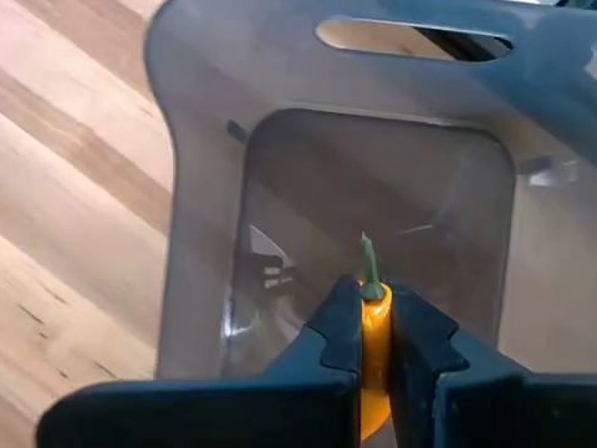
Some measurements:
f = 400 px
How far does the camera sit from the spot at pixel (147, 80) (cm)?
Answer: Maybe 18.7 cm.
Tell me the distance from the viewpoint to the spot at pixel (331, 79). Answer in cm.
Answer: Around 17.9 cm.
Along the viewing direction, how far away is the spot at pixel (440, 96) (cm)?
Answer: Looks like 17.4 cm.
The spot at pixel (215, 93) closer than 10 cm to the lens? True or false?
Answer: False
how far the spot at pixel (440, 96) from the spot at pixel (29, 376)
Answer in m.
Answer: Somewhere around 0.222 m.
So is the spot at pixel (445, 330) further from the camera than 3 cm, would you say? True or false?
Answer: True
